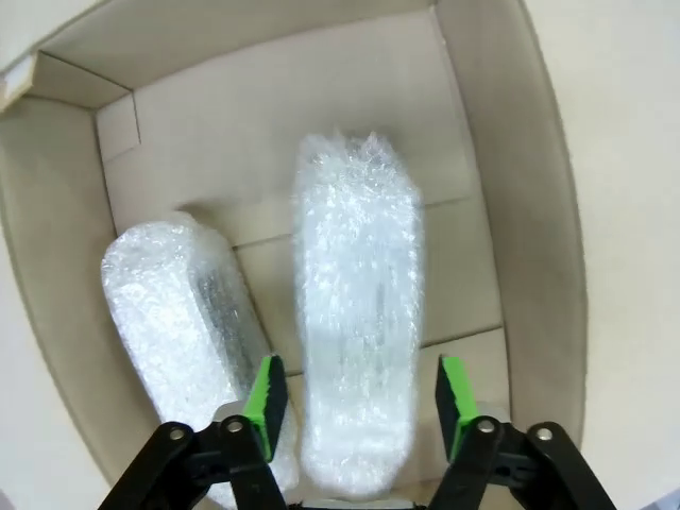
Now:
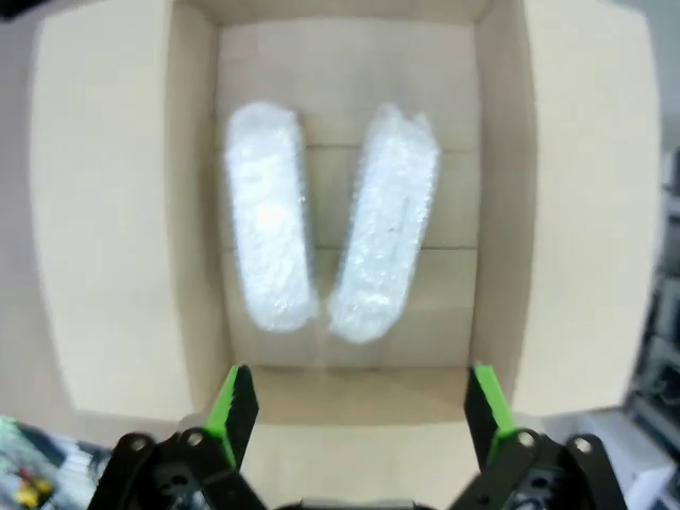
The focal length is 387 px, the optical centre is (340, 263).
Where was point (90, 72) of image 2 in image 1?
out of view
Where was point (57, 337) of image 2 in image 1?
out of view
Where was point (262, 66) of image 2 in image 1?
[154, 150]
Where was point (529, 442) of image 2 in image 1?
on the gripper
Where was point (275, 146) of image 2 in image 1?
[165, 292]
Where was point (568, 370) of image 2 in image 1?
[638, 475]
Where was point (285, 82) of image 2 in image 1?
[186, 165]
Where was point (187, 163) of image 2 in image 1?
[80, 324]
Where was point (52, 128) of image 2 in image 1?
out of view
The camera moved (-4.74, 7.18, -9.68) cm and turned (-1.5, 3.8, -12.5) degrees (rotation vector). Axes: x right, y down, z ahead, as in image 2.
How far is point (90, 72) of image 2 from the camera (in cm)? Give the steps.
In image 1: out of view, so can't triangulate
Estimated depth: about 21.1 cm
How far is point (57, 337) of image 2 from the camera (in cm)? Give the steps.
In image 1: out of view, so can't triangulate
Estimated depth: about 24.9 cm
